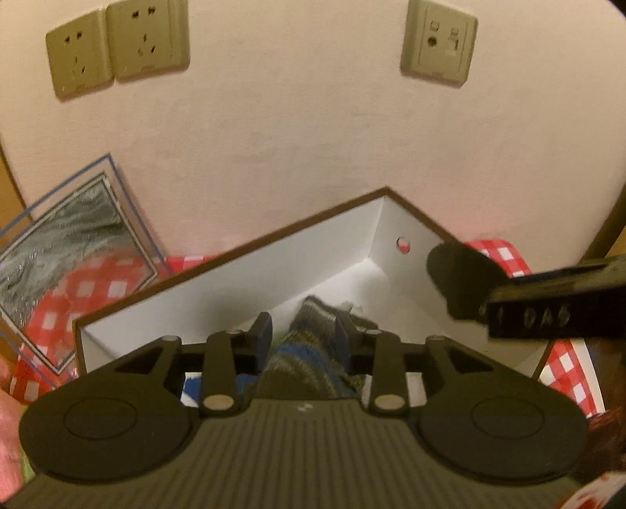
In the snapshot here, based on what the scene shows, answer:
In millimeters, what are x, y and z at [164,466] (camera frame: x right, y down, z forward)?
(-25, 39, 38)

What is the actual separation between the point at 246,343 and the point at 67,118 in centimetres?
33.1

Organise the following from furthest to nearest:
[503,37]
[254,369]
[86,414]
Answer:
[503,37] → [254,369] → [86,414]

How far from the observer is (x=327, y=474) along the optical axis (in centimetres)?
4.0

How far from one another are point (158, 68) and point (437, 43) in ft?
0.918

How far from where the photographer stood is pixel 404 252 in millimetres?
325

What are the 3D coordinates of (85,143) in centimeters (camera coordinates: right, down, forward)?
(-25.2, -12.2, 25.3)

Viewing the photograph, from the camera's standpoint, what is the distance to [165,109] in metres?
0.252

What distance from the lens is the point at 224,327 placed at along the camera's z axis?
28.9cm

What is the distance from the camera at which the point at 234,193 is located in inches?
13.16

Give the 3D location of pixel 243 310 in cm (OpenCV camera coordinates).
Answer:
(-6.2, 6.2, 29.0)

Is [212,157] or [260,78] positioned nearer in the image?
[260,78]

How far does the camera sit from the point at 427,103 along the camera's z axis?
0.276 meters

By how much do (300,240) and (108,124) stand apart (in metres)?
0.246

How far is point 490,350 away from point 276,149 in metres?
0.312

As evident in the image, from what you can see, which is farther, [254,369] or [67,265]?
[67,265]

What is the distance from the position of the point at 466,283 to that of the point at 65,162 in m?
0.430

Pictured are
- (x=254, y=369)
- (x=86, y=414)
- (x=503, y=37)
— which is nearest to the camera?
(x=86, y=414)

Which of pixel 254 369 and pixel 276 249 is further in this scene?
pixel 276 249

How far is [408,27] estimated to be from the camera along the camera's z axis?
0.213 metres

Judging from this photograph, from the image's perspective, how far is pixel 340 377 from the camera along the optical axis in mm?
222

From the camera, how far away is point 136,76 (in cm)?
21.9

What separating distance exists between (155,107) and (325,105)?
0.573 feet
